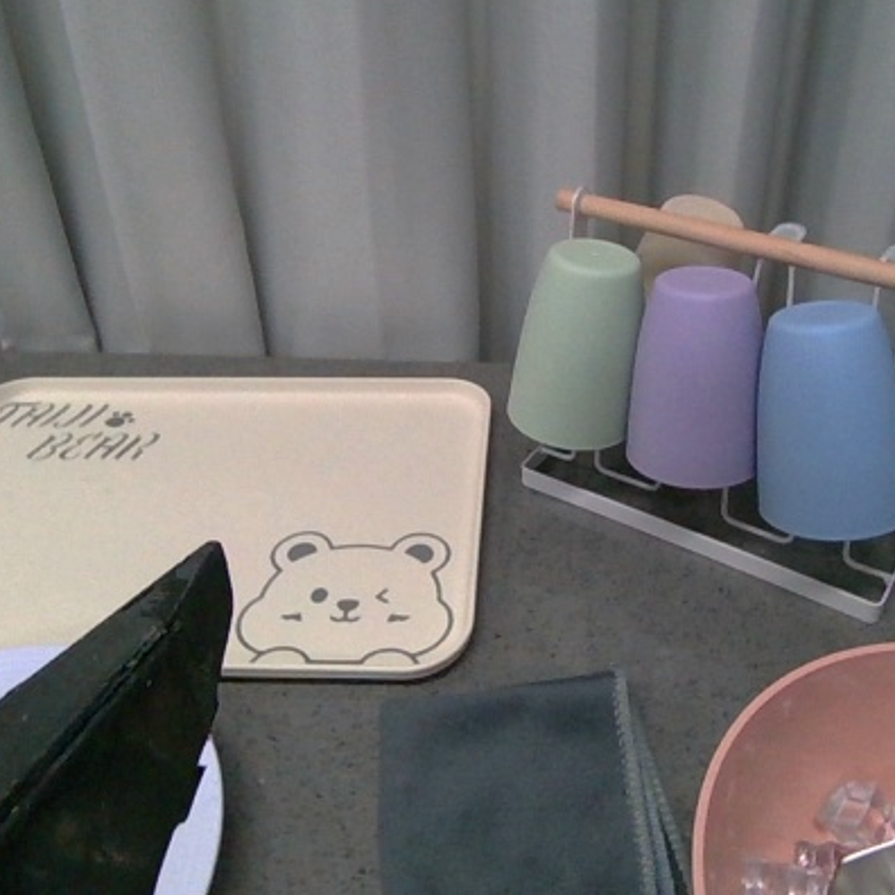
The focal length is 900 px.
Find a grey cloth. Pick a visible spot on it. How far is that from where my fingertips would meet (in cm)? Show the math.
Where the fingertips would meet: at (582, 565), depth ≈ 10.0 cm
Grey cloth: at (523, 787), depth ≈ 38.2 cm
Ahead = object depth − fingertip depth = 38.2 − 10.0 = 28.2 cm
Right of the fingertips ≈ -0.3 cm
Down from the fingertips ≈ 15.8 cm
Total distance = √(ahead² + right² + down²) = √(28.2² + (-0.3)² + 15.8²) = 32.3 cm
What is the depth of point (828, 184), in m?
0.67
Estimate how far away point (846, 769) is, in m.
0.34
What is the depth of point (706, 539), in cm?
52.1
